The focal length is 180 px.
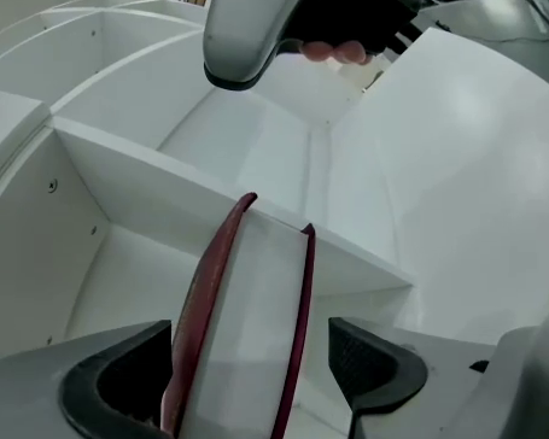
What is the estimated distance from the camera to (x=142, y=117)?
373 millimetres

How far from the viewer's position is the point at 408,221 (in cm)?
29.7

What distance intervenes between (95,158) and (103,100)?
49.3 cm

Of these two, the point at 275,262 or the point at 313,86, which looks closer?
the point at 275,262

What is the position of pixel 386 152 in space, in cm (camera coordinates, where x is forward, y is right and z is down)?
(41.3, 27.8, -16.6)

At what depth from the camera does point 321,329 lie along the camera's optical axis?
32.5 cm

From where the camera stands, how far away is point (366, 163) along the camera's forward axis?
46.8 cm

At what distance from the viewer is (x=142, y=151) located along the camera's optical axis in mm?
121

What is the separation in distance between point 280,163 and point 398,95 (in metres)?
0.410

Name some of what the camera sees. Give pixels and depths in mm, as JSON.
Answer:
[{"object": "book", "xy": [233, 325], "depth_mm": 69}]

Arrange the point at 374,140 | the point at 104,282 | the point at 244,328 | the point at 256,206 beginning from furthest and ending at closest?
the point at 374,140
the point at 104,282
the point at 256,206
the point at 244,328

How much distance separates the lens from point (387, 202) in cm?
35.7

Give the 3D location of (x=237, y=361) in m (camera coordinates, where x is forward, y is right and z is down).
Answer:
(0.063, -0.014, 0.060)

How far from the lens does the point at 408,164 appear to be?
0.342 m

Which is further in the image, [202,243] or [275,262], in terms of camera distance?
[202,243]

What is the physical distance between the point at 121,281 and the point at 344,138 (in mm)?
754

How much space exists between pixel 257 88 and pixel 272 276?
0.806m

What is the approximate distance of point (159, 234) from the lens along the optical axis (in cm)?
25.5
